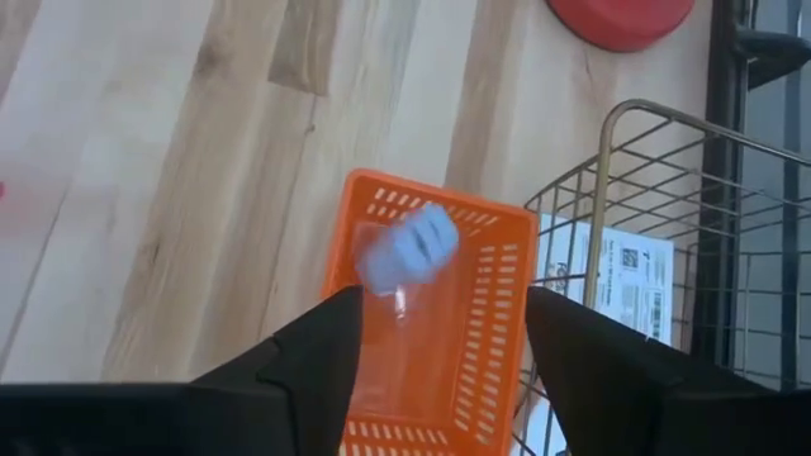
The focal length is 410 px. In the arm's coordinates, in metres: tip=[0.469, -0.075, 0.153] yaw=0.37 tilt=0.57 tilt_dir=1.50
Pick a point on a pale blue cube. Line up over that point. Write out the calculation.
Pale blue cube: pixel (406, 247)
Spot straight below the gripper: (356, 296)
Error right in the picture ≈ 0.019 m
Error up in the picture ≈ 0.027 m
Picture right, in the arm's axes = (cos(yaw), sin(yaw)) = (cos(0.37), sin(0.37)) = (0.932, 0.362)
Picture up, in the arm's axes = (-sin(yaw), cos(yaw)) = (-0.362, 0.932)
Move = error right · picture right + error up · picture up = 0.019 · (0.932, 0.362) + 0.027 · (-0.362, 0.932) = (0.008, 0.032) m
New position = tip + move = (0.469, -0.075) + (0.008, 0.032) = (0.477, -0.043) m
Length of the move = √(0.008² + 0.032²) = 0.033 m
Lined up to begin with (within 0.02 m)? 0.033 ≥ 0.02, so no
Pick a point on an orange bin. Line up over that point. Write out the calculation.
Orange bin: pixel (436, 331)
Spot straight below the gripper: (356, 296)
Error right in the picture ≈ 0.054 m
Error up in the picture ≈ -0.022 m
Picture right, in the arm's axes = (cos(yaw), sin(yaw)) = (cos(0.37), sin(0.37)) = (0.932, 0.362)
Picture up, in the arm's axes = (-sin(yaw), cos(yaw)) = (-0.362, 0.932)
Move = error right · picture right + error up · picture up = 0.054 · (0.932, 0.362) + (-0.022) · (-0.362, 0.932) = (0.058, -0.001) m
New position = tip + move = (0.469, -0.075) + (0.058, -0.001) = (0.527, -0.076) m
Length of the move = √(0.058² + (-0.001)²) = 0.058 m
Lined up to begin with (within 0.02 m)? 0.058 ≥ 0.02, so no
